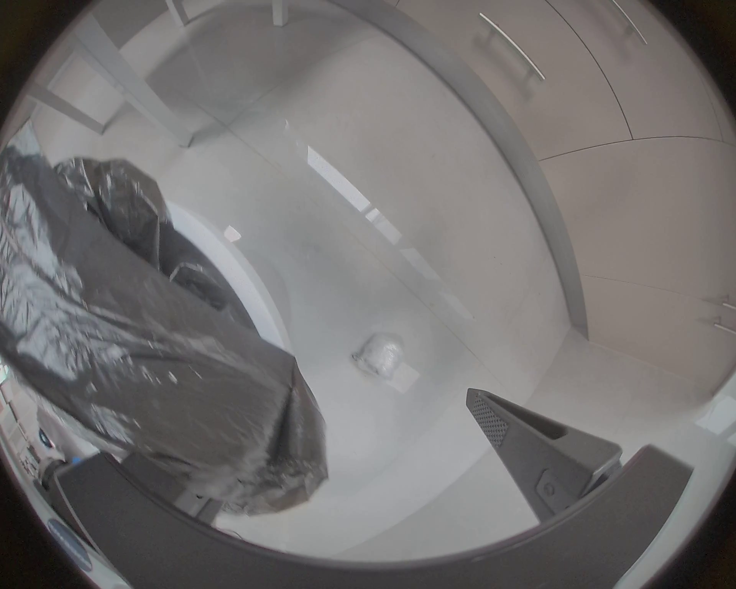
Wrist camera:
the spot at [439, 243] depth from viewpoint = 382 mm
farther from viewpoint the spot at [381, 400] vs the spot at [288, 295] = The spot at [381, 400]
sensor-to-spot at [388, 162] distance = 322 mm
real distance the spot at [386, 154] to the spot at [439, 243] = 201 mm
